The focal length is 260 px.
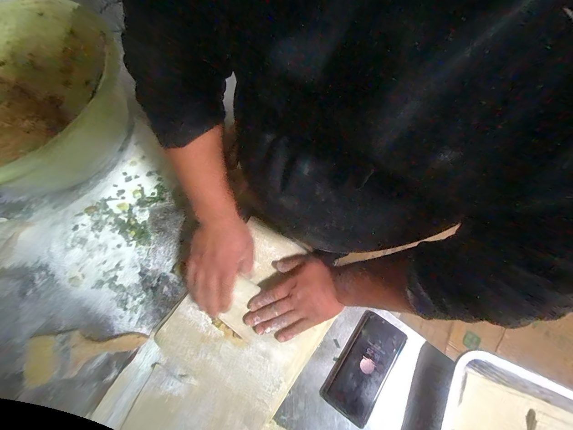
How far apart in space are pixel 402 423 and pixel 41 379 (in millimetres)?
586

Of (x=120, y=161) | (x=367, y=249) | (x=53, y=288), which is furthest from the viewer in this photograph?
(x=120, y=161)

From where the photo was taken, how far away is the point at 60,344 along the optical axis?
0.45 m

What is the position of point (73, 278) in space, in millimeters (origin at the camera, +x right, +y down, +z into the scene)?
(-408, 121, 506)

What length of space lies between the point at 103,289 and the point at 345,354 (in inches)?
18.02

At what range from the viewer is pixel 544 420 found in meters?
0.40

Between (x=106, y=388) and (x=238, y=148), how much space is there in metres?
0.46

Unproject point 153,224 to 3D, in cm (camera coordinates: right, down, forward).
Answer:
(-27.4, 1.9, 54.5)

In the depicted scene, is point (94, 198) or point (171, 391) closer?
point (171, 391)

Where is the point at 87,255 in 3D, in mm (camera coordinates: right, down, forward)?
(-391, 79, 519)

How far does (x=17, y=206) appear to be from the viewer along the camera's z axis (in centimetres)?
56.1

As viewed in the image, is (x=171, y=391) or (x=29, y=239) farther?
(x=29, y=239)

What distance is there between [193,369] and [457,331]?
447 millimetres

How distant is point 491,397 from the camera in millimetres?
425

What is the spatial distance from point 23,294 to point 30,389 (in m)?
0.17

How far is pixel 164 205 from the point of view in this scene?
0.56 meters

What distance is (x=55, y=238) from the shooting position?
531mm

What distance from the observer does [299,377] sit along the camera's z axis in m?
0.45

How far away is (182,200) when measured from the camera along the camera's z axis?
22.17 inches

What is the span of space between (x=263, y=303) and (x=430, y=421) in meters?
0.30

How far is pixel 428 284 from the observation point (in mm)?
328

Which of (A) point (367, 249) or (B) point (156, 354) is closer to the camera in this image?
(A) point (367, 249)

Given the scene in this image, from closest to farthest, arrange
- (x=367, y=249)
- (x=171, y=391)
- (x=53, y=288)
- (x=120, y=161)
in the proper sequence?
1. (x=367, y=249)
2. (x=171, y=391)
3. (x=53, y=288)
4. (x=120, y=161)
